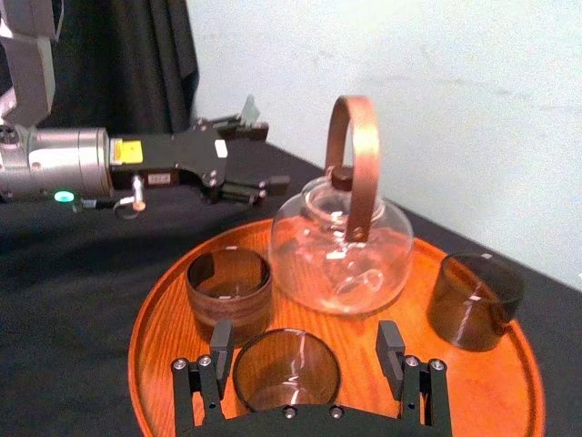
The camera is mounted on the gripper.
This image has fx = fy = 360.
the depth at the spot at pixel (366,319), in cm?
33.2 centimetres

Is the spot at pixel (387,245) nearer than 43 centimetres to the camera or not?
Yes

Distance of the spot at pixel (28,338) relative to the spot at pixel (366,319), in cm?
29.9 centimetres

